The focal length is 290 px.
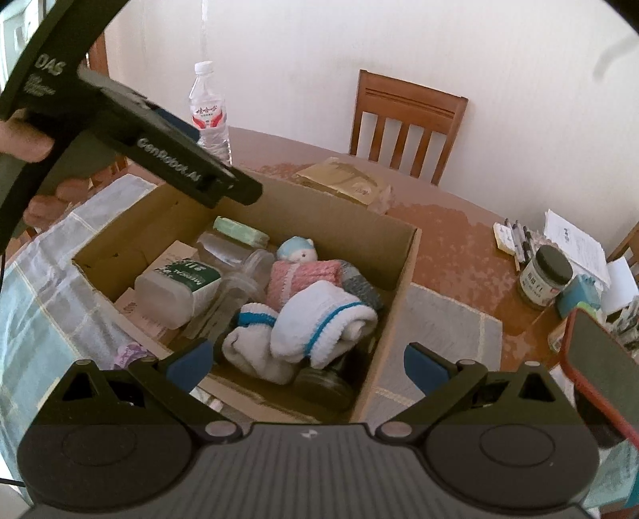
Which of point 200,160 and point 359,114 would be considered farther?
point 359,114

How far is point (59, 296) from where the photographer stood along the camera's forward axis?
1.001 feet

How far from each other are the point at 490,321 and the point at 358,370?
21.7 cm

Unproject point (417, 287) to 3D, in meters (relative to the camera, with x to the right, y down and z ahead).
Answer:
(0.142, 0.018, 0.372)

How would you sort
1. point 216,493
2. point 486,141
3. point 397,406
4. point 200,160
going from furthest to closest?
point 486,141 → point 397,406 → point 200,160 → point 216,493

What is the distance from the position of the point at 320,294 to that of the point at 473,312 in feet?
0.772

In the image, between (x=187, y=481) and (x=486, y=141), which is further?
(x=486, y=141)

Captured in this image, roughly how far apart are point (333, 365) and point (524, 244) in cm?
45.5

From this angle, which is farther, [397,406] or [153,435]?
[397,406]

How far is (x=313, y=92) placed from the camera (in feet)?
3.355

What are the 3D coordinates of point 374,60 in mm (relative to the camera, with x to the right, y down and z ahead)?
(231, -756, 842)

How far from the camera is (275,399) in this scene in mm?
262

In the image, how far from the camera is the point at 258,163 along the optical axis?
0.566 metres

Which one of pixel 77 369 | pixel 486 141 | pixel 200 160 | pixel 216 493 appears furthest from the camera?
pixel 486 141

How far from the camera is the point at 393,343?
31.4cm

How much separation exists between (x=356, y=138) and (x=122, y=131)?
1027 millimetres

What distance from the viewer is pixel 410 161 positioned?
100.7 centimetres

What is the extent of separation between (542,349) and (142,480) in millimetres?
464

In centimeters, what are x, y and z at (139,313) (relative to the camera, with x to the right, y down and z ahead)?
(-18.0, 4.2, 27.7)

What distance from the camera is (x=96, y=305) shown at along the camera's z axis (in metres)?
0.308

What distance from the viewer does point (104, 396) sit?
0.058m

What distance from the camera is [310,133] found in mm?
1160

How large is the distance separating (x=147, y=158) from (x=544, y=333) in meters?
0.501
